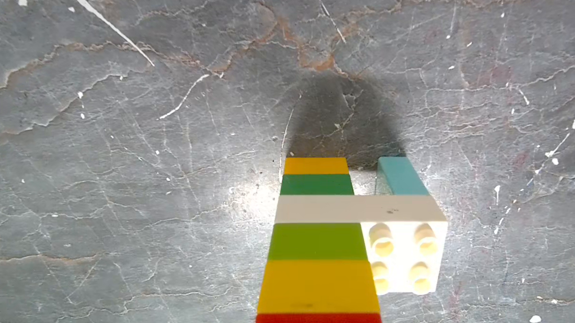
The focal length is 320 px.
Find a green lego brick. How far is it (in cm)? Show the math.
Location: (305, 241)
Edges: (270, 241), (363, 241)
Apparent span = 363 - 270 = 93 px
True span ≈ 3.0 cm
Distance = focal length * true span / apparent span = 320 * 3.0 / 93 = 10.3 cm
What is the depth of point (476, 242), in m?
0.194
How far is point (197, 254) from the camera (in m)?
0.191
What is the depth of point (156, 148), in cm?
16.5
